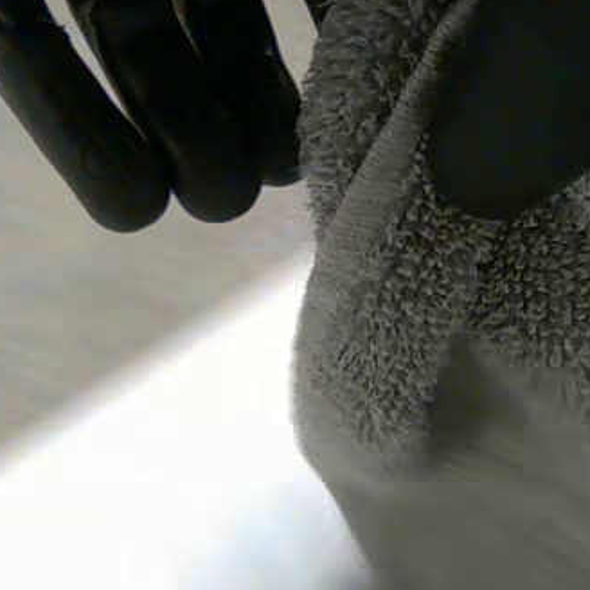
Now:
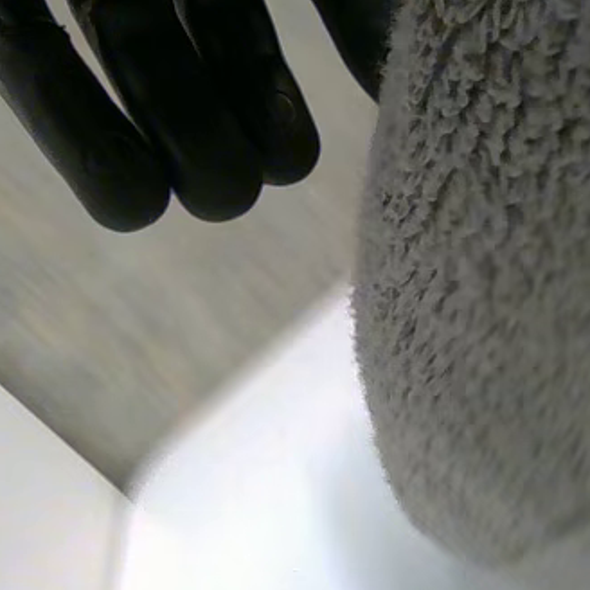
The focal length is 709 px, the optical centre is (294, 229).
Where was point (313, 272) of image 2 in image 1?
[26, 386]
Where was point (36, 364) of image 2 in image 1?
out of view
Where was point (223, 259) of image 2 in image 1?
out of view
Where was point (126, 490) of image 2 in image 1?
out of view
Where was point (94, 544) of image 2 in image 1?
out of view
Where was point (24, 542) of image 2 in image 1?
out of view
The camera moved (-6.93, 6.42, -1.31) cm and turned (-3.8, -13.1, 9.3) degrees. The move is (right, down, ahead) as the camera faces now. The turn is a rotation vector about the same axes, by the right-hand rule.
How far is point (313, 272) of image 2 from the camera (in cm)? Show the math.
Same point in image 1: (26, 386)
Lens distortion: small
Without the rotation = (26, 386) rotated by (3.8, 13.1, -9.3) degrees = (224, 356)
Disparity in x = 224 − 313 = -89 px
Pixels from centre = 224 − 294 = -70 px
Depth = (focal length × move right − pixels from centre × move ahead) / disparity = (709 × (-6.93) − (-70) × (-1.31)) / (-89) = (-4913.37 − 91.7) / (-89) = -5005.07 / (-89) = 56.2 cm
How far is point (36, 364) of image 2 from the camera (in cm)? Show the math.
Same point in image 1: out of view, so can't triangulate
Depth ≈ 53.1 cm
